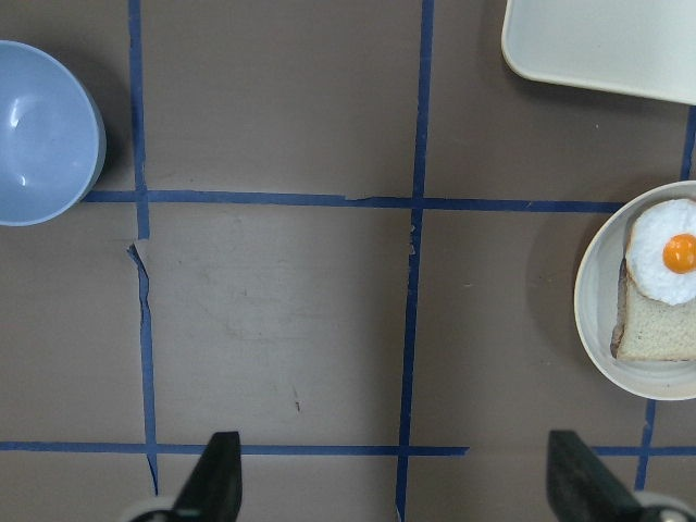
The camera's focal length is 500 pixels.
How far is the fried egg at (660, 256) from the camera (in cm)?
43.8
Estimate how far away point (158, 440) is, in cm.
47.6
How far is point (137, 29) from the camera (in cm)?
41.4
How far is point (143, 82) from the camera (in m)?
0.421
